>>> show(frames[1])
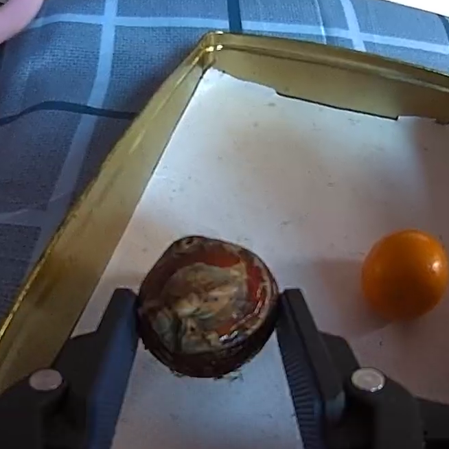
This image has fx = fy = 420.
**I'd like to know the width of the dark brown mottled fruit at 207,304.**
Around 1.5 inches

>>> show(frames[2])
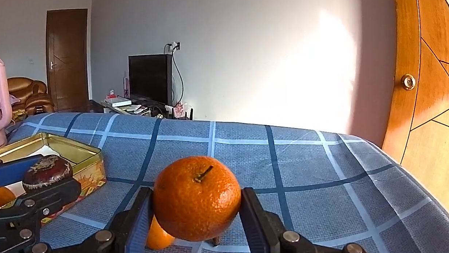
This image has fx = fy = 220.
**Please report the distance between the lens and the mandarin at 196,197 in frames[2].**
Around 3.9 inches

